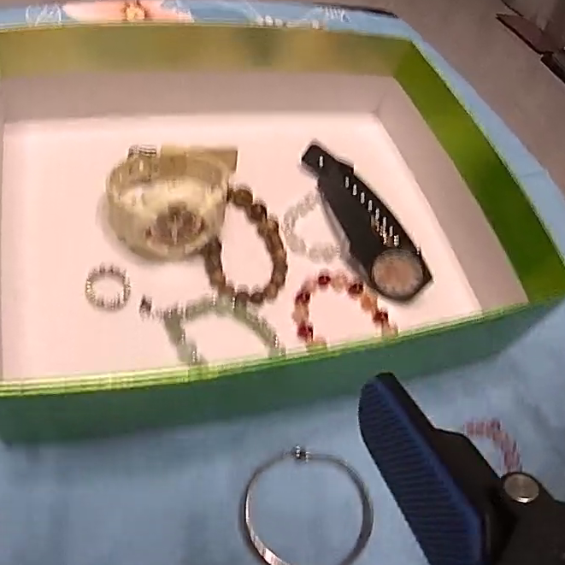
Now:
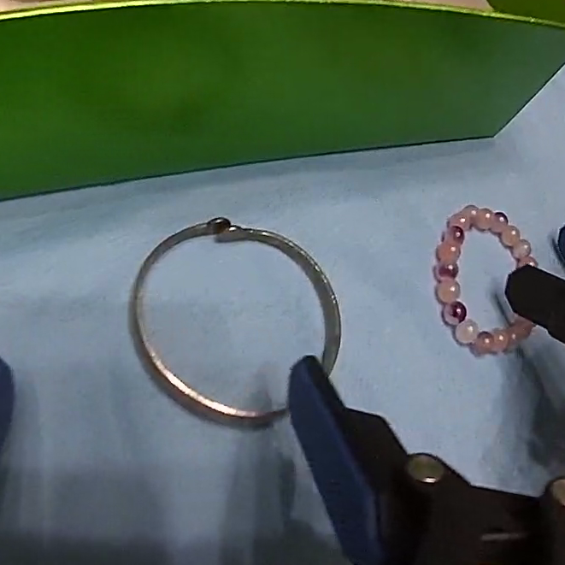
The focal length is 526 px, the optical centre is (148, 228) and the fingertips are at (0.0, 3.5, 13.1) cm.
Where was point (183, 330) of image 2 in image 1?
[274, 520]
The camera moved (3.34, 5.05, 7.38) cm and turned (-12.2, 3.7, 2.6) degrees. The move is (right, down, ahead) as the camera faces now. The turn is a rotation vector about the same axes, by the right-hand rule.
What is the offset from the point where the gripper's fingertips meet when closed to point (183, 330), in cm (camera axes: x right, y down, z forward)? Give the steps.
Match in image 1: (274, 520)
Lens distortion: too large to triangulate
Estimated depth: about 14.3 cm
Right of the camera = (x - centre x) * depth / focal length = (183 - 148) * 14.3 / 526 = 1.0 cm
Down from the camera = (y - centre y) * depth / focal length = (330 - 228) * 14.3 / 526 = 2.8 cm
Offset = (right, down, depth) - fingertips = (1.0, 2.8, 14.3) - (0.0, 3.5, 13.1) = (1.0, -0.7, 1.2) cm
Would the fingertips close on that exact spot? maybe
